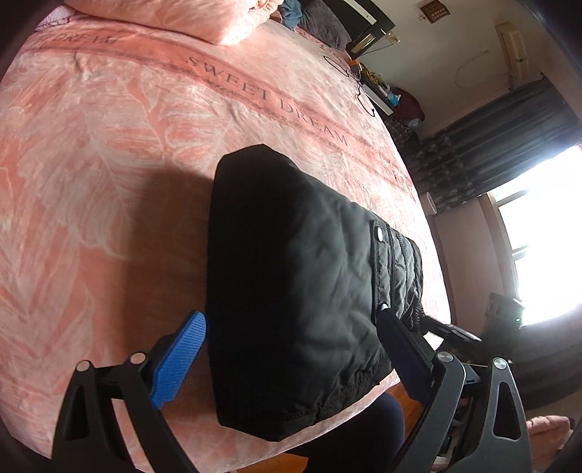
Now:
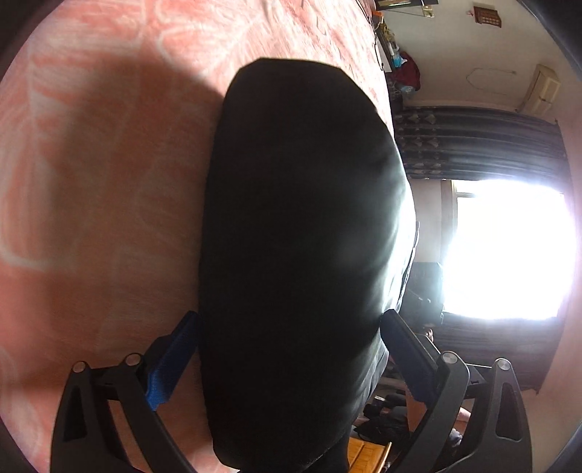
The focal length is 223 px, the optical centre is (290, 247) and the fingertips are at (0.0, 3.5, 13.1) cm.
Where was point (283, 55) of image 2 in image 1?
[252, 144]
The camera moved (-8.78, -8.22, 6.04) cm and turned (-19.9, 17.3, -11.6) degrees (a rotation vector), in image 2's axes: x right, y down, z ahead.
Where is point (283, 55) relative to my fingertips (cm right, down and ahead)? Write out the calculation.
Match in image 1: (252, 144)
Lens distortion: large, but it has little effect on this depth
Without the rotation = (252, 144) rotated by (19.9, -17.3, 11.6) degrees = (194, -11)
Disparity in x = 194 - 283 = -89 px
Pixels from centre = 194 - 290 = -96 px
Depth = (focal length × move right - pixels from centre × move ahead) / disparity = (223 × (-8.78) - (-96) × 6.04) / (-89) = (-1957.94 - (-579.84)) / (-89) = -1378.1 / (-89) = 15.5 cm
Right of the camera ≈ -0.6 cm
Down from the camera ≈ -18.4 cm
From the fingertips = (right, down, depth) - fingertips = (-0.6, -18.4, 15.5) - (0.0, 3.5, 13.1) = (-0.6, -21.9, 2.4) cm
Would the fingertips close on that exact spot? no
